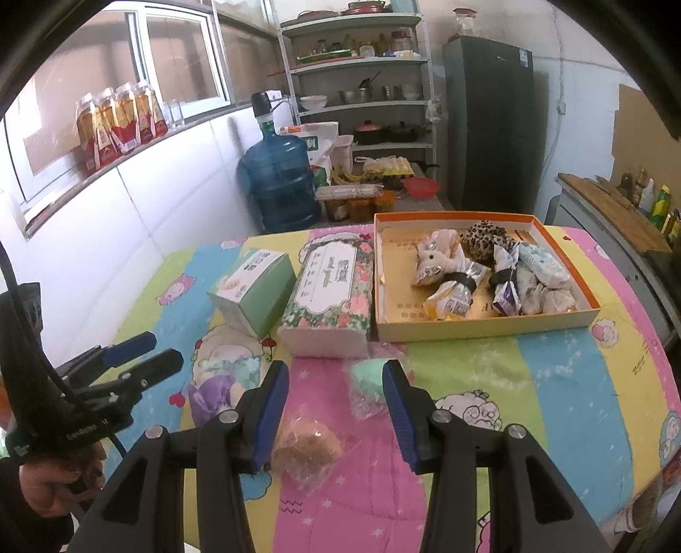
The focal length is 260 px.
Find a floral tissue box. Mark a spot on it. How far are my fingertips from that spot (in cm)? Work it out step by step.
Where the fingertips would meet: at (339, 369), depth ≈ 12.9 cm
Floral tissue box: at (327, 314), depth ≈ 23.9 cm
Ahead = object depth - fingertip depth = 23.9 - 12.9 = 11.0 cm
Right of the fingertips ≈ -1.0 cm
Down from the fingertips ≈ -2.1 cm
Total distance = √(ahead² + right² + down²) = √(11.0² + (-1.0)² + (-2.1)²) = 11.2 cm
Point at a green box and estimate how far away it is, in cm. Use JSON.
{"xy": [251, 296], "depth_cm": 27.4}
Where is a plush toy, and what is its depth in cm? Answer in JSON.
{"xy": [436, 250], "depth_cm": 30.6}
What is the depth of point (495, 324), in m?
0.235
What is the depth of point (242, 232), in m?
0.939
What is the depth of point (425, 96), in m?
1.524
